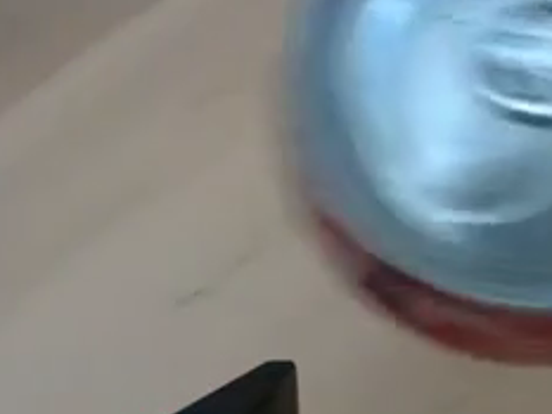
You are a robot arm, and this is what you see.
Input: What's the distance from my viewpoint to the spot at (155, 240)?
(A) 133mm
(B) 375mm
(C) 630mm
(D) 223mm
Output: (D) 223mm
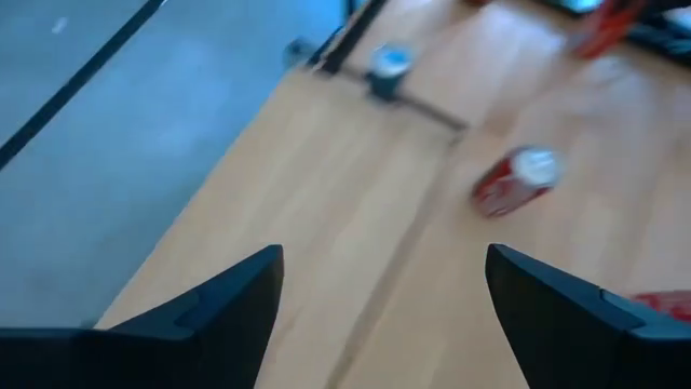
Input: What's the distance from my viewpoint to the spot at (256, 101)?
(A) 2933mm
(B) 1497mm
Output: (B) 1497mm
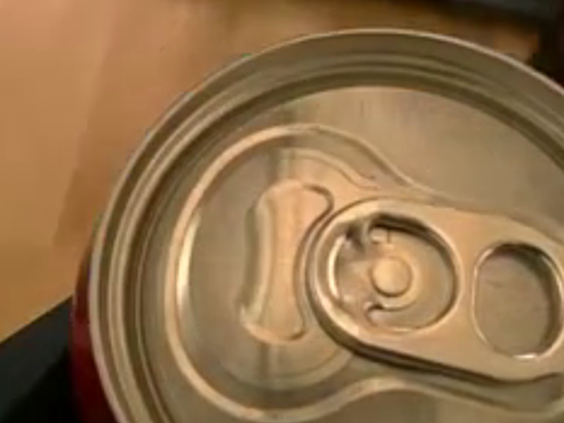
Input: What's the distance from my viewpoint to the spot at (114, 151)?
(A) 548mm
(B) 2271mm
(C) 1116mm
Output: (A) 548mm
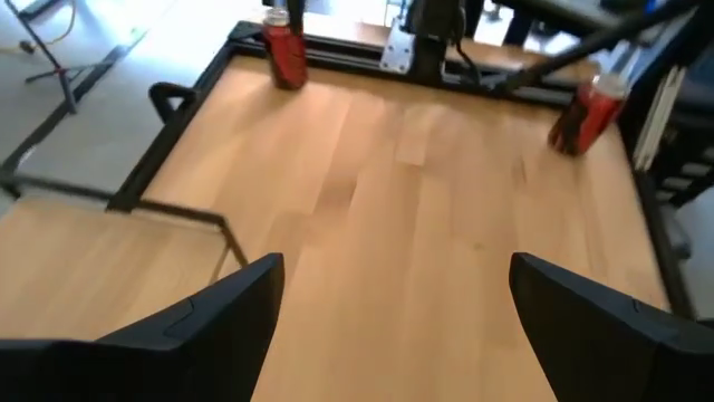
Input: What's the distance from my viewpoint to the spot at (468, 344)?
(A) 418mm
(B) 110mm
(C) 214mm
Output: (A) 418mm
